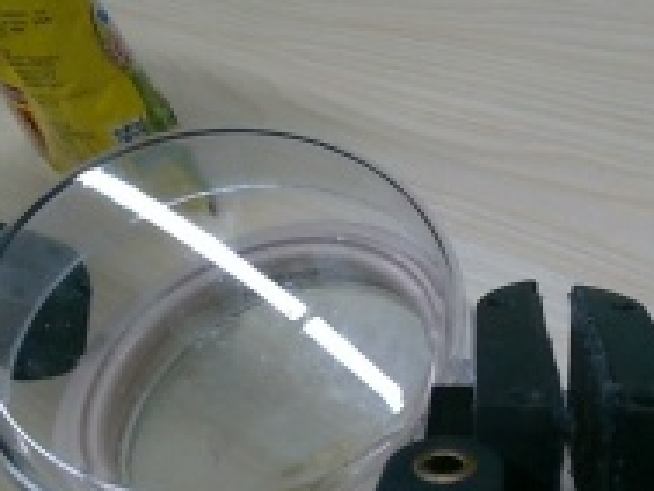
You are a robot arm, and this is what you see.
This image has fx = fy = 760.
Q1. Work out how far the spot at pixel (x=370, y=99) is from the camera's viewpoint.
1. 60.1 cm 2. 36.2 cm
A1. 2. 36.2 cm

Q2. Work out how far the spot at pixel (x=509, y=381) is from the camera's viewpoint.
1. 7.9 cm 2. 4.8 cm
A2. 1. 7.9 cm

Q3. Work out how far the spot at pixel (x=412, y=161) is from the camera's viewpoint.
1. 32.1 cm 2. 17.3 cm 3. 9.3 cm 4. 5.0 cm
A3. 1. 32.1 cm

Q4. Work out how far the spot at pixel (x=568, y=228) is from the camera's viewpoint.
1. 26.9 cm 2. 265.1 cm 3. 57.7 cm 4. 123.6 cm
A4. 1. 26.9 cm

